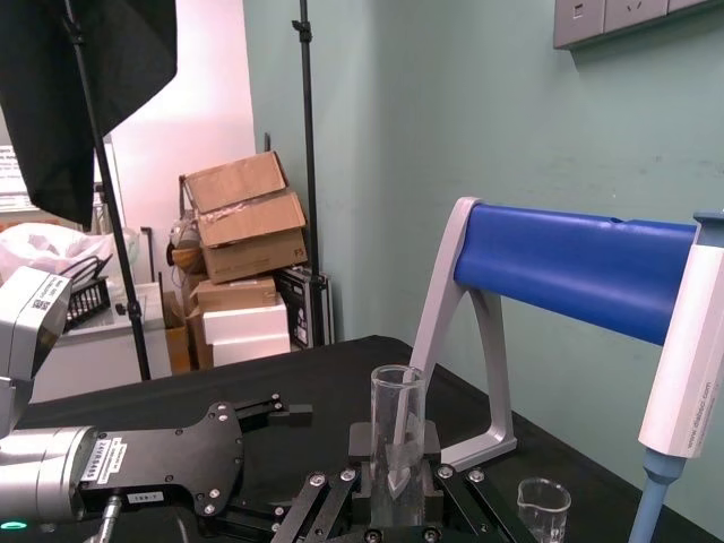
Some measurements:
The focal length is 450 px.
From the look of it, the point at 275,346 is 174.9 cm from the camera.
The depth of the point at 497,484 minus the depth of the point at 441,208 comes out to -64.6 cm.
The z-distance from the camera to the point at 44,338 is 21.2 cm.
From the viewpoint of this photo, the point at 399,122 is 119.4 cm away.
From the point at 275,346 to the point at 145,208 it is 123.7 cm.
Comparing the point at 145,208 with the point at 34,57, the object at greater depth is the point at 145,208.
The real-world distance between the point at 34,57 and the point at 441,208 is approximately 91.6 cm.
